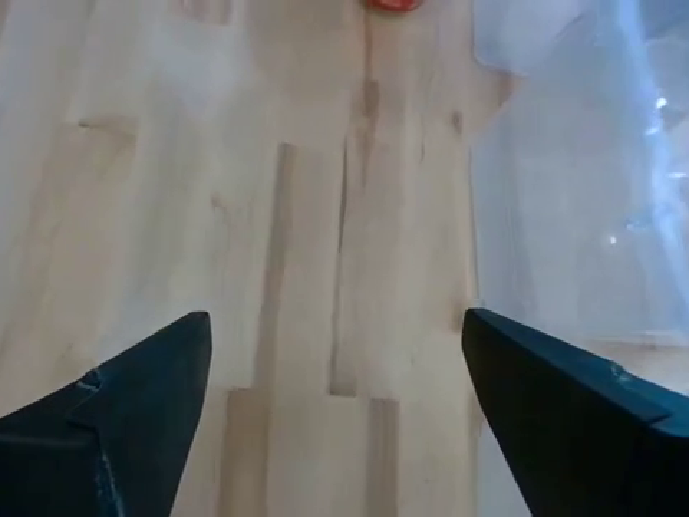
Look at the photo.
[request] The spot at (518,318) and the spot at (226,312): which is further from the camera?
[reply] The spot at (518,318).
[request] Calculate the distance from the spot at (125,394) to the spot at (518,318). Use mm. Roughly is fine.
[reply] 296 mm.
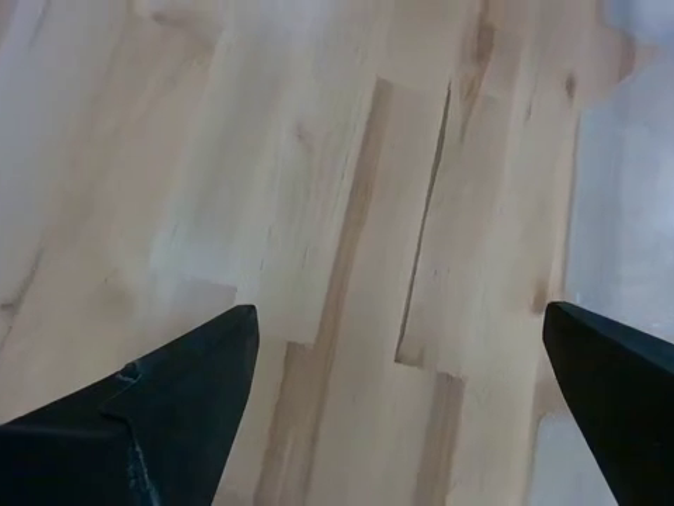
[request] The spot at (344,419) and the spot at (510,68): which is further from the camera?
[reply] The spot at (510,68).
[request] Calculate the distance from the spot at (510,68) to the spot at (174,68). Use mm. Roughly is fine.
[reply] 199 mm.
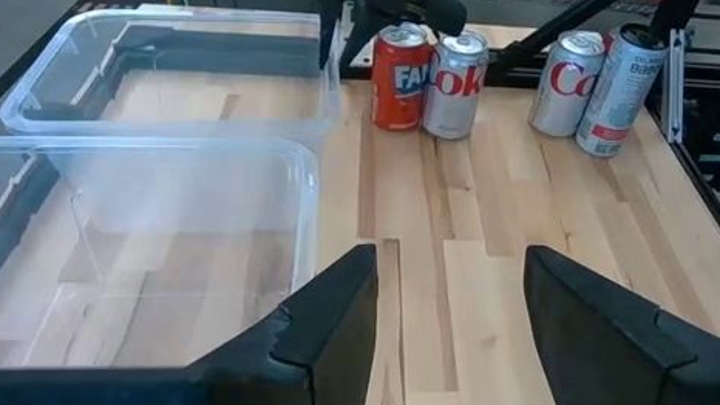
[request] The spot at (266,308) and the spot at (300,155): which is further from the camera?
[reply] The spot at (266,308).
[request] Calculate the distance from the spot at (266,308) to the spot at (25,14). Use mm. Roughly is fine.
[reply] 2748 mm.
